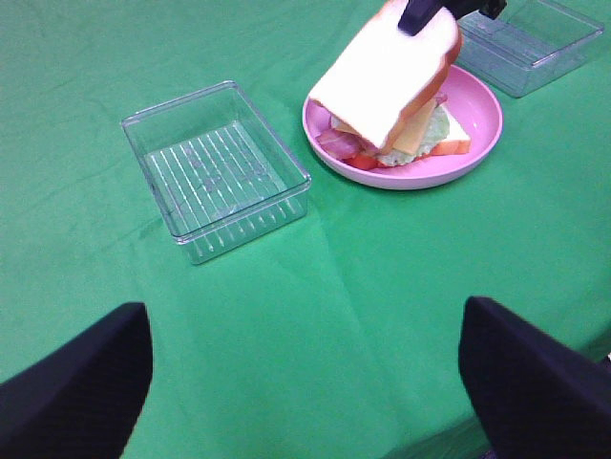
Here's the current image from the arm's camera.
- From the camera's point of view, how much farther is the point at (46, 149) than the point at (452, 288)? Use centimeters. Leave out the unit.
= 15.1
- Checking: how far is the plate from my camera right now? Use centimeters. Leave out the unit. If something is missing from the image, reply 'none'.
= 51.4
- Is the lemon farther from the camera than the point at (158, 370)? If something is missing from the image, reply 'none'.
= none
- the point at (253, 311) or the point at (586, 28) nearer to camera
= point at (253, 311)
